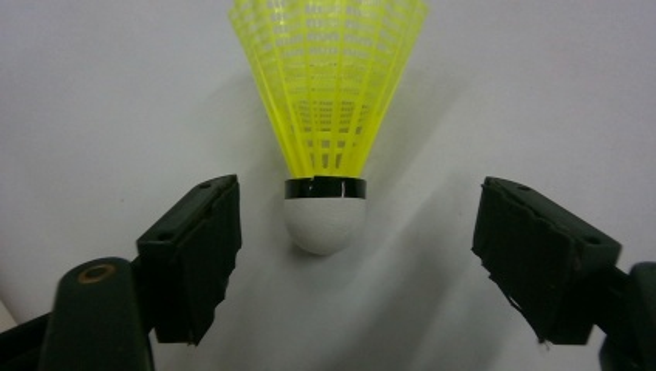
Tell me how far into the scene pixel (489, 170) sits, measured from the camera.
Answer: About 12.4 cm
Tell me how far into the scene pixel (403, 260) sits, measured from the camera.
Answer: About 11.6 cm
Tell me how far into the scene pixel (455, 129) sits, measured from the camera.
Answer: About 13.0 cm
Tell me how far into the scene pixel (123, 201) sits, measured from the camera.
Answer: About 13.1 cm
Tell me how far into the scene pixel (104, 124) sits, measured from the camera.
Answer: About 14.4 cm
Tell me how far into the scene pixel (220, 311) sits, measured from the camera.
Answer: About 11.5 cm
